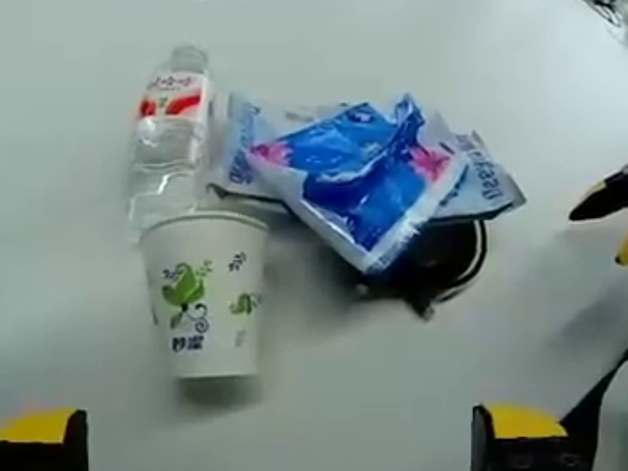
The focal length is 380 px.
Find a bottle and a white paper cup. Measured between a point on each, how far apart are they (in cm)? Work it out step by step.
Bottle: at (170, 139), depth ≈ 22.6 cm
White paper cup: at (203, 257), depth ≈ 18.5 cm
Difference in the image plane ≈ 7.8 cm
Depth difference = 22.6 - 18.5 = 4.1 cm
Straight-line distance = √(difference in the image plane² + depth difference²) = √(7.8² + 4.1²) = 8.8 cm
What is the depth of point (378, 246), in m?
0.201
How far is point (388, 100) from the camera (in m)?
0.336
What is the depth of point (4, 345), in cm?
20.4
